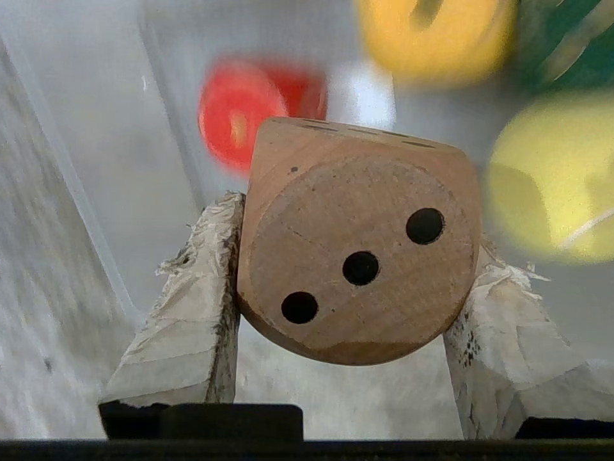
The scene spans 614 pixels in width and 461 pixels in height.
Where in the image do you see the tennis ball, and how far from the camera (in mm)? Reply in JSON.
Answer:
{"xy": [594, 173], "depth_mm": 128}

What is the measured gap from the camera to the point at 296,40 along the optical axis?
20.9 centimetres

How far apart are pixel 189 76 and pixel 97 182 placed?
0.124 metres

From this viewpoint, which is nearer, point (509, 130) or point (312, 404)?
point (509, 130)

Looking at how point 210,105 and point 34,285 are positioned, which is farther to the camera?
point 34,285

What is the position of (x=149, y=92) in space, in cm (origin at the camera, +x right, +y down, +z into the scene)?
(-9.9, -8.6, 25.6)

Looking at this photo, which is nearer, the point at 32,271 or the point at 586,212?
the point at 586,212

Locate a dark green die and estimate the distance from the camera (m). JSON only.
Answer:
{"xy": [594, 38], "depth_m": 0.121}

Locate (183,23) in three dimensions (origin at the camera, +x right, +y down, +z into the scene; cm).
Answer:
(-6.9, -11.6, 22.9)

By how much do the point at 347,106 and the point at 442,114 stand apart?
47 mm

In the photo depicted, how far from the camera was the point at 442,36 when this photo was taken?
0.137 m

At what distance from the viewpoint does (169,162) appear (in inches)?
10.73

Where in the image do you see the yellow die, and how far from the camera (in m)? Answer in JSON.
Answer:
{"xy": [433, 32], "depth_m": 0.137}

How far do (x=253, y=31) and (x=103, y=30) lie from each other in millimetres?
105

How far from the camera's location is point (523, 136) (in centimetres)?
14.0

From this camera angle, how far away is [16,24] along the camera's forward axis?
27.7 centimetres

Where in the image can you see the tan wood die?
(357,255)

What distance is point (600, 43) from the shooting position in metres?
0.121

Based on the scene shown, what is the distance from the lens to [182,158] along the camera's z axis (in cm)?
26.7

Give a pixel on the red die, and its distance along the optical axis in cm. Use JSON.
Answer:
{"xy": [249, 109], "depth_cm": 17.9}

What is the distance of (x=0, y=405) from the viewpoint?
576 mm

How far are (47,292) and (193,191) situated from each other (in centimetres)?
23.6
